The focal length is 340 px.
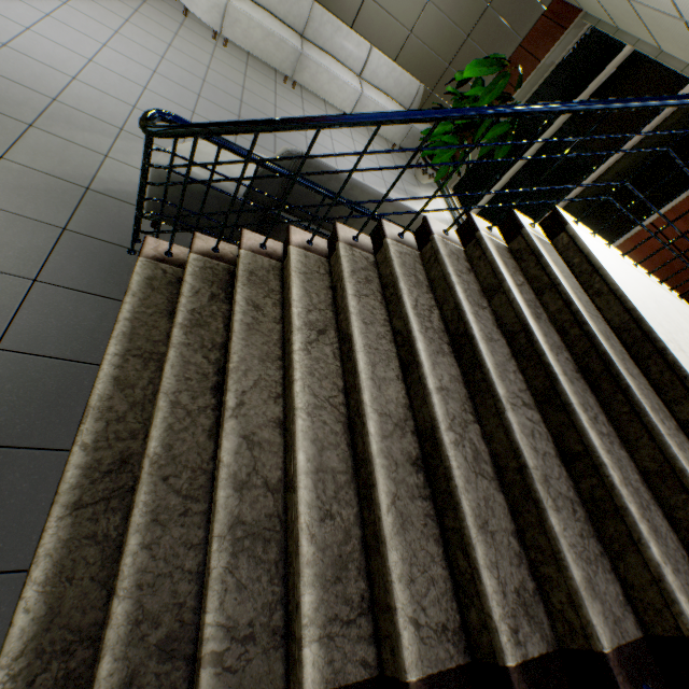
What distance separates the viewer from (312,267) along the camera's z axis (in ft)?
7.83

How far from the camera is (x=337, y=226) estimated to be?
2520 mm

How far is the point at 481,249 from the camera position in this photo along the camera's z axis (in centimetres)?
245

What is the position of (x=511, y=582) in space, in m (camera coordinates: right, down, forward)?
(0.65, 0.93, 1.34)

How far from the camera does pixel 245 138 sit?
4328mm

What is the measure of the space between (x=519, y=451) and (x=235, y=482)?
1.28 meters

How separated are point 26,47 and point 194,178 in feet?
8.31

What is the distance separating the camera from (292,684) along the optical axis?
4.00 ft

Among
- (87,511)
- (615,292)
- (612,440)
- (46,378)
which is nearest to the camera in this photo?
(87,511)

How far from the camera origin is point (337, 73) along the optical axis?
19.9 ft

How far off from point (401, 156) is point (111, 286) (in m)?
6.77

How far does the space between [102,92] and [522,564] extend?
4.99 m

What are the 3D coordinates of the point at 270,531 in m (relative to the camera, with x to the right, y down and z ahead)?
(-0.32, 0.81, 1.49)

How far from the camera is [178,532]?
1.46 meters

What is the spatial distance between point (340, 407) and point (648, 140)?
5727mm

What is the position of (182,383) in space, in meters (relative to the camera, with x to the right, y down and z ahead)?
(-0.86, 0.21, 1.82)

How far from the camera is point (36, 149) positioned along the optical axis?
2.60m

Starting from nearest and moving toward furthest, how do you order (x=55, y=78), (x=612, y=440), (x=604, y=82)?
(x=612, y=440) → (x=55, y=78) → (x=604, y=82)

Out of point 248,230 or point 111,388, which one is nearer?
point 111,388

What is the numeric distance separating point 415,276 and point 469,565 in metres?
1.65

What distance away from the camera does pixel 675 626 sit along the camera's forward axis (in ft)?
4.11

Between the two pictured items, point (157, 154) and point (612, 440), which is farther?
point (157, 154)
